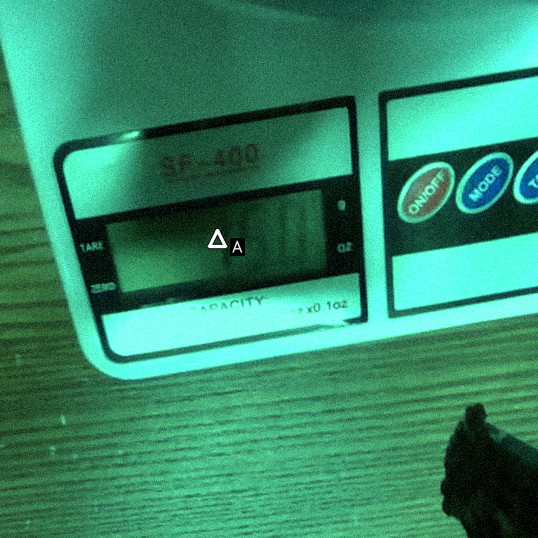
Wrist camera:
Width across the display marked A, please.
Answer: 1.8 centimetres
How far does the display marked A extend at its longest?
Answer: 5.0 centimetres
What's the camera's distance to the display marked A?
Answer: 11.6 centimetres
